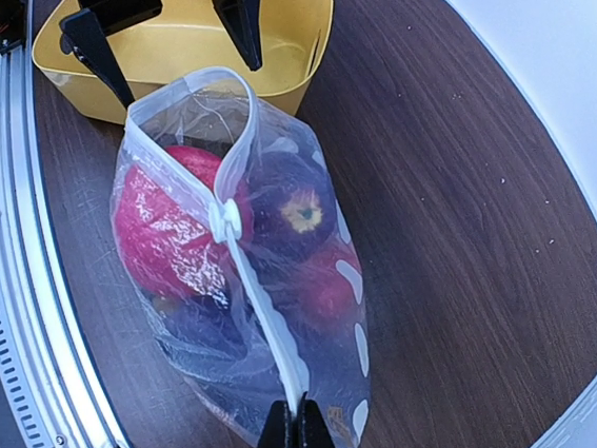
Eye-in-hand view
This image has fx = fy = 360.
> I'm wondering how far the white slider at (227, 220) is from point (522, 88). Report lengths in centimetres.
The distance from point (522, 88) to the white slider at (227, 220) is 59.2 centimetres.
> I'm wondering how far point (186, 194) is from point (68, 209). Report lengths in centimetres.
The distance from point (68, 209) to point (186, 194) is 30.3 centimetres.
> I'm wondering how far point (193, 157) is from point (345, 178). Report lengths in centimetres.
The distance from point (345, 178) to point (193, 157) is 25.8 centimetres.
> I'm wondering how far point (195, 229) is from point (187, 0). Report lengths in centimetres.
The distance from point (187, 0) to point (195, 229) is 42.1 centimetres.
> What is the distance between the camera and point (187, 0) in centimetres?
Point (187, 0) is at a depth of 40.5 centimetres.
